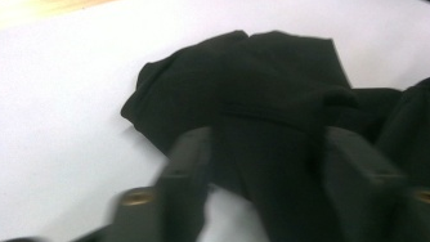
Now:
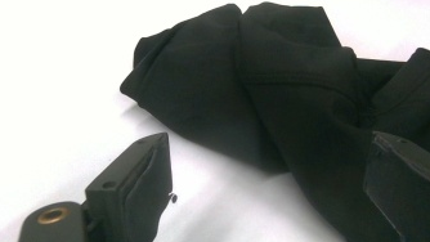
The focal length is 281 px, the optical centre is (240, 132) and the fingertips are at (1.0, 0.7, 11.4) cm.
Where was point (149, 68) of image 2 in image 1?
[147, 92]
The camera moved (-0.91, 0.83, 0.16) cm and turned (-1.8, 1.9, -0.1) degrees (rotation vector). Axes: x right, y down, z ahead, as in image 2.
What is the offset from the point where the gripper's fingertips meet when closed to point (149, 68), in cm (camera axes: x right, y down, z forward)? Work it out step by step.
In image 1: (147, 92)
Lens distortion: small
With the camera's turn undone = (147, 92) rotated by (1.8, -1.9, 0.1) degrees = (136, 82)
Parallax in y = 82 − 68 = 14 px
Pixels from centre = 82 − 132 = -50 px
Depth = (focal length × move down − pixels from centre × move ahead) / parallax = (281 × 0.83 − (-50) × 0.16) / 14 = (233.23 − (-8)) / 14 = 241.23 / 14 = 17.2 cm
Right of the camera = (x − centre x) × depth / focal length = (149 − 240) × 17.2 / 281 = -5.6 cm
Down from the camera = (y − centre y) × depth / focal length = (68 − 132) × 17.2 / 281 = -3.9 cm
Offset = (right, down, depth) − fingertips = (-5.6, -3.9, 17.2) − (1.0, 0.7, 11.4) = (-6.6, -4.6, 5.8) cm
Would the fingertips close on that exact spot? no
